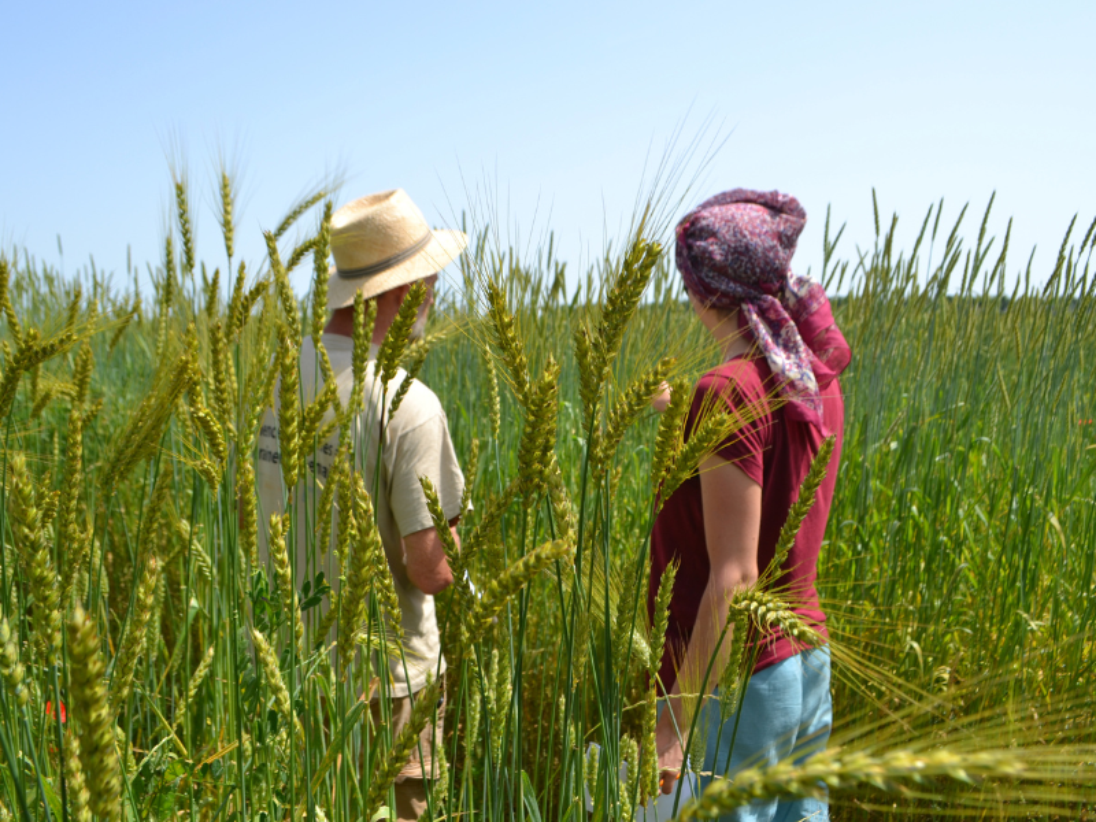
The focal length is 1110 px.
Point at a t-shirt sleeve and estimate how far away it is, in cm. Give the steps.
Position in the image: (425, 463)
Edge pixels: (413, 533), (436, 414)
Apparent size = sqrt((436 - 413)^2 + (533 - 414)^2) = 121 px
Real size: about 24.2 cm
Distance from the camera = focal length * real size / apparent size = 1110 * 24.2 / 121 = 222.0 cm
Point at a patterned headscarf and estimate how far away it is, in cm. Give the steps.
Position in the image: (765, 288)
Edge pixels: (713, 197), (822, 428)
Apparent size = sqrt((822 - 713)^2 + (428 - 197)^2) = 255 px
Real size: about 45.0 cm
Distance from the camera = focal length * real size / apparent size = 1110 * 45.0 / 255 = 195.9 cm
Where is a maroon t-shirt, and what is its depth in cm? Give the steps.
Position in the image: (780, 485)
Edge pixels: (667, 688), (766, 362)
Apparent size = sqrt((766 - 667)^2 + (688 - 362)^2) = 341 px
Real size: about 59.8 cm
Distance from the camera = focal length * real size / apparent size = 1110 * 59.8 / 341 = 194.7 cm
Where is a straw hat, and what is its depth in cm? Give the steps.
Position in the image: (385, 247)
Edge pixels: (334, 262), (462, 232)
Apparent size = sqrt((462 - 334)^2 + (262 - 232)^2) = 131 px
Real size: about 28.1 cm
Distance from the camera = focal length * real size / apparent size = 1110 * 28.1 / 131 = 238.1 cm
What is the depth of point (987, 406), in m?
2.89
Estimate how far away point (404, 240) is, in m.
2.40
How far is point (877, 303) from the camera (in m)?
2.96
